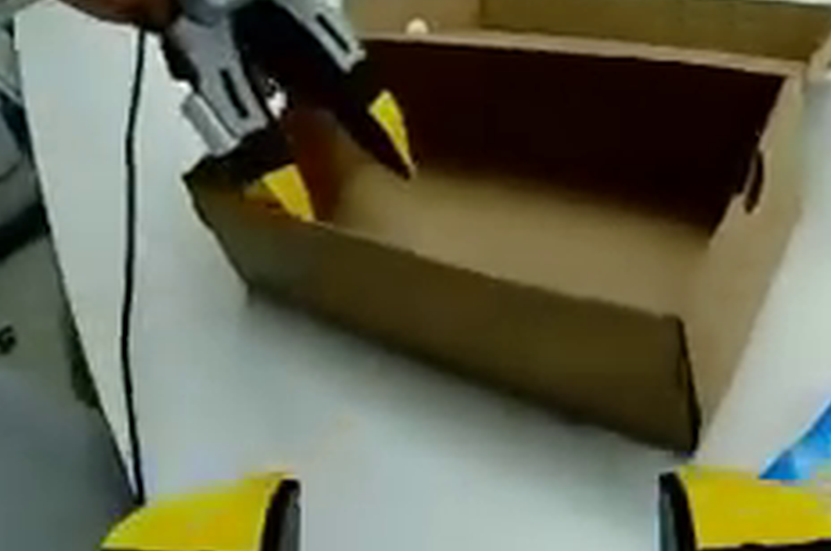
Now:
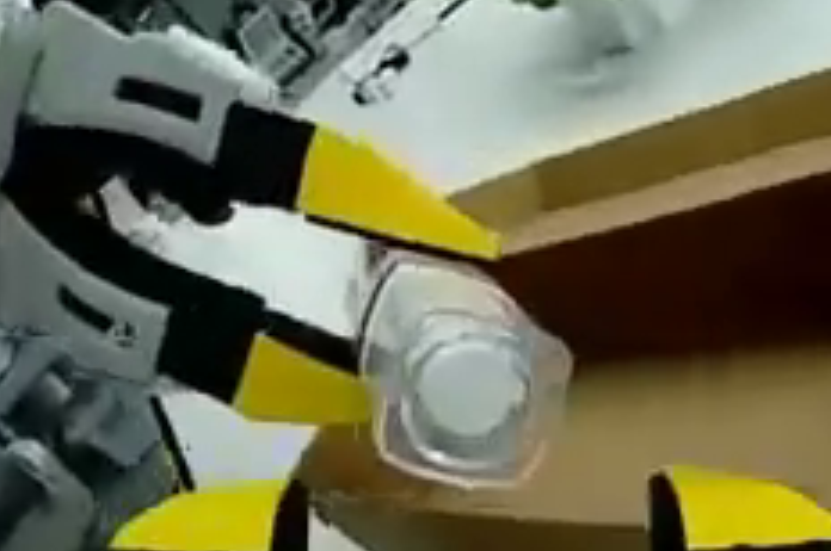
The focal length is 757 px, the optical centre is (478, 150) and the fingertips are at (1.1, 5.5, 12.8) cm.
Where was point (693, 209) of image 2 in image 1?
[598, 56]
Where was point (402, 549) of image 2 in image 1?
[259, 269]
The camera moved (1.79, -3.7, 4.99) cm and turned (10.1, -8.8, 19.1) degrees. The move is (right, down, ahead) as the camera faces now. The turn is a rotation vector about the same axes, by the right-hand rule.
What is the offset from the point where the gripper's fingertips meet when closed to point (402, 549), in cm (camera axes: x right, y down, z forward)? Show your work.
In image 1: (259, 269)
Lens distortion: too large to triangulate
Depth by eye ≈ 34.1 cm
Right of the camera ≈ -3.8 cm
Down from the camera ≈ 20.1 cm
Offset = (right, down, depth) - fingertips = (-3.8, 20.1, 34.1) - (1.1, 5.5, 12.8) = (-4.9, 14.6, 21.3) cm
Between the fingers? no
